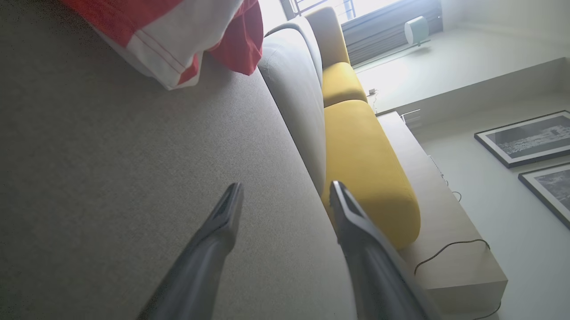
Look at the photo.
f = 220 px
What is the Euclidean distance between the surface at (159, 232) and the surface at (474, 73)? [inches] Best guess: 103.0 in.
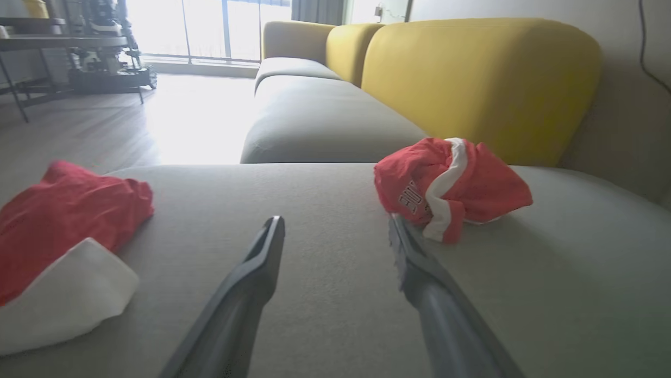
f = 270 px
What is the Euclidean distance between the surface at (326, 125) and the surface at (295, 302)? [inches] Best guess: 22.7 in.
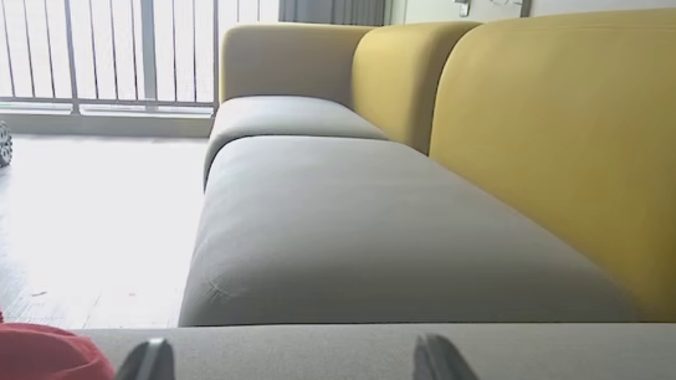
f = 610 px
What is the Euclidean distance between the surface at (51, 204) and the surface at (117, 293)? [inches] Best guess: 38.2 in.
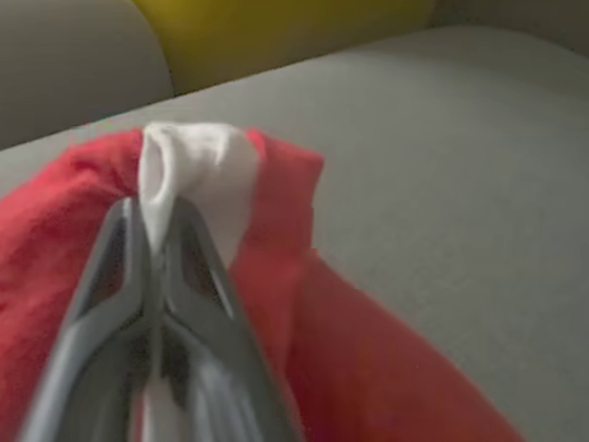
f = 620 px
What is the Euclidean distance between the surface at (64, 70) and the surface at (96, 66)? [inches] Best guess: 1.2 in.
